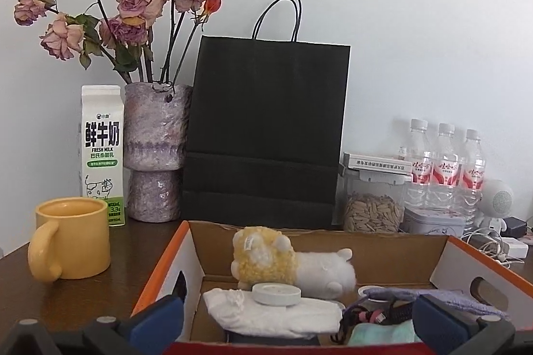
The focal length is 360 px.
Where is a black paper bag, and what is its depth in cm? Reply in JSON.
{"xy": [267, 104], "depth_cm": 55.8}
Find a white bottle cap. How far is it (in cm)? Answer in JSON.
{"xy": [278, 295], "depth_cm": 27.7}
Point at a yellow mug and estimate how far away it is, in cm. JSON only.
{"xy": [69, 243], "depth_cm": 33.5}
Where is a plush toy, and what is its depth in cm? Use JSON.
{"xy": [265, 256], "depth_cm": 30.2}
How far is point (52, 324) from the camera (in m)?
0.260
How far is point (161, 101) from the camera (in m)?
0.533
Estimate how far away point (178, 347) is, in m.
0.170
